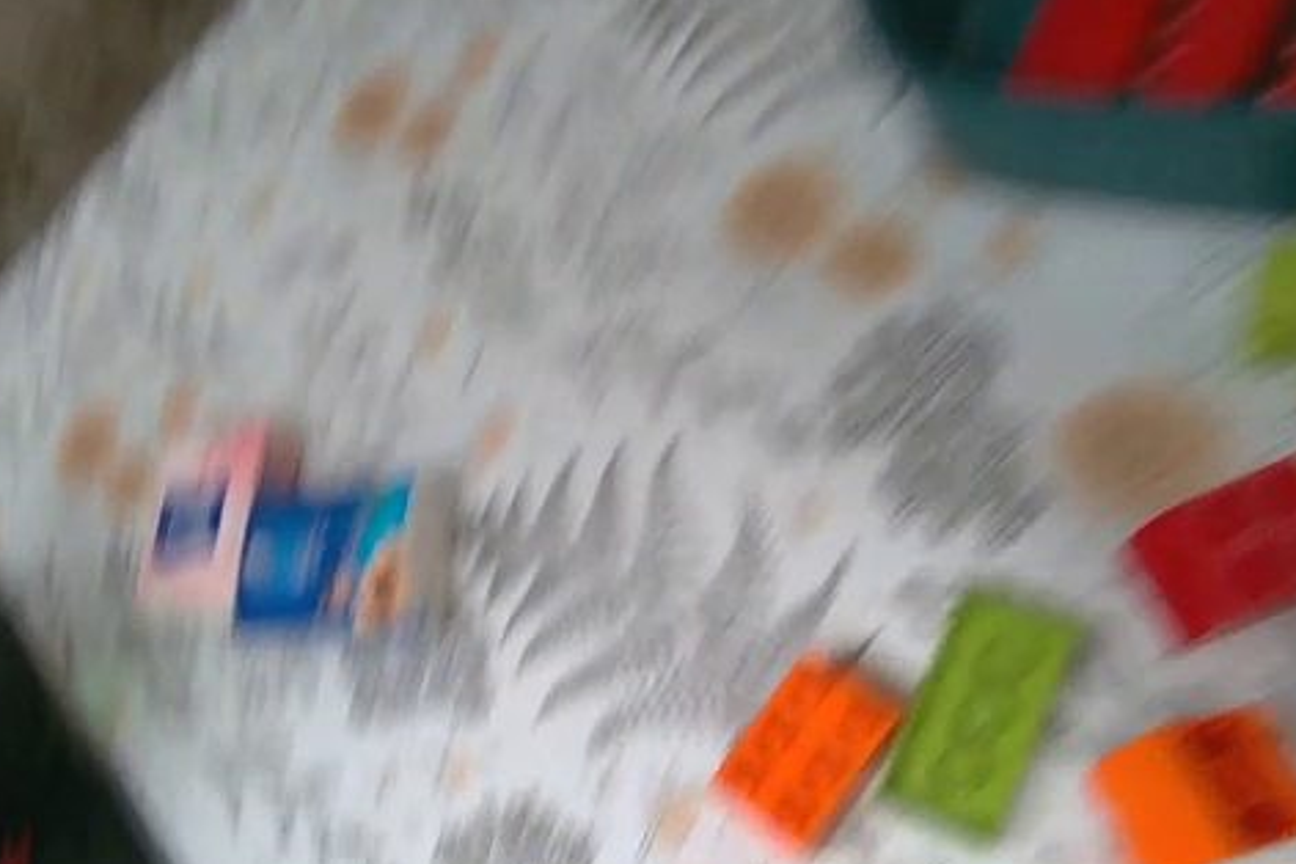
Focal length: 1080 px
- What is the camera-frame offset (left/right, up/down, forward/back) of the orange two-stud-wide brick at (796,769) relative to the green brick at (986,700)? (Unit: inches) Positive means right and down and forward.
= (-1.9, 0.8, 0.3)
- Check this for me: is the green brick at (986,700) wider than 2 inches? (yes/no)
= no
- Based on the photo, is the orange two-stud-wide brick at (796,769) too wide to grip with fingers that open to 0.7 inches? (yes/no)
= yes
